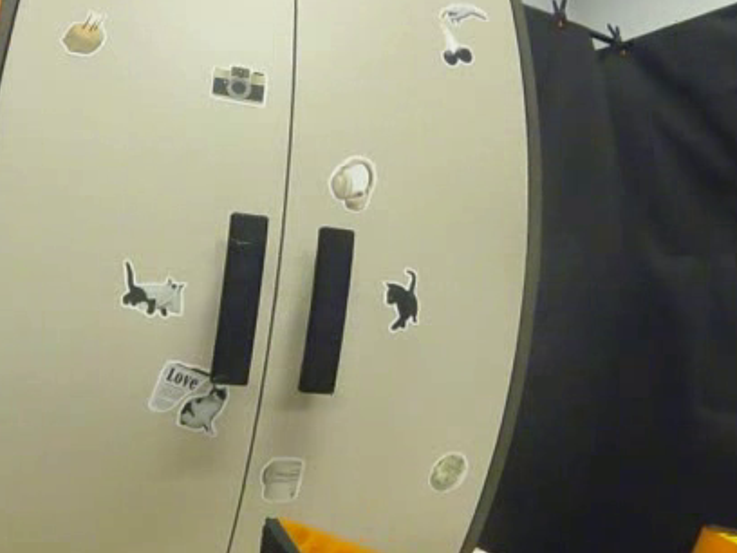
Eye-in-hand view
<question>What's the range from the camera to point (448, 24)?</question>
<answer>~560 mm</answer>
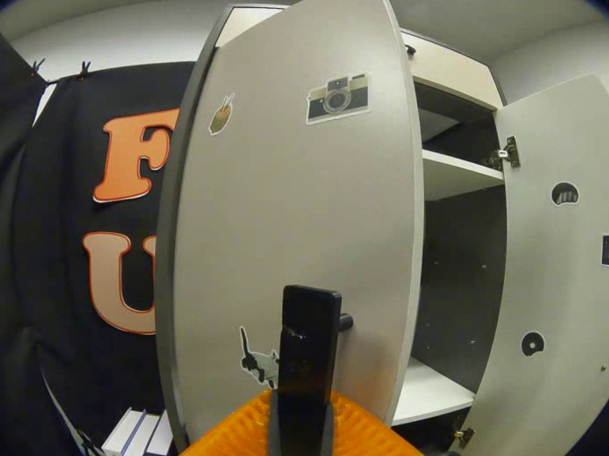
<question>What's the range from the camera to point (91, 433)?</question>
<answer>~561 mm</answer>
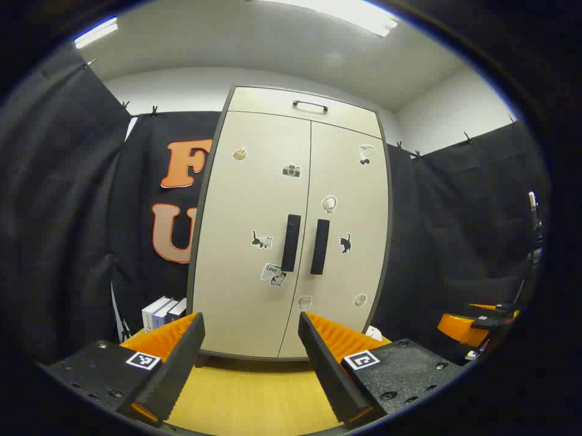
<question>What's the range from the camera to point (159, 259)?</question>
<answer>~790 mm</answer>
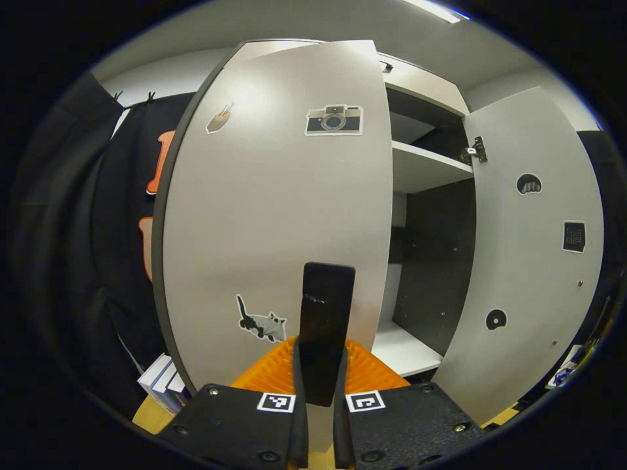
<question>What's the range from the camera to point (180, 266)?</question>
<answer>~209 mm</answer>
